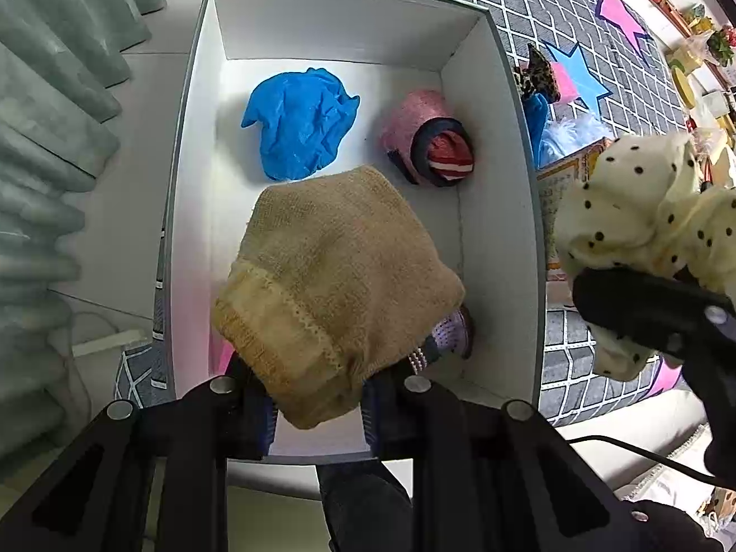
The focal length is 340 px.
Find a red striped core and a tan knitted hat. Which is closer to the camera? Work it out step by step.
Red striped core: pixel (430, 139), depth ≈ 21.9 cm
Tan knitted hat: pixel (332, 282), depth ≈ 8.3 cm
Depths: 8.3 < 21.9
Answer: tan knitted hat
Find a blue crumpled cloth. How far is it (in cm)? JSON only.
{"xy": [299, 123], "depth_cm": 20.7}
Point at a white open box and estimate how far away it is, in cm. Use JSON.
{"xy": [500, 143], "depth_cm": 19.9}
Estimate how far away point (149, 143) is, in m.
0.787
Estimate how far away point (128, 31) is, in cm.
74.0
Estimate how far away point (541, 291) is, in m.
0.161
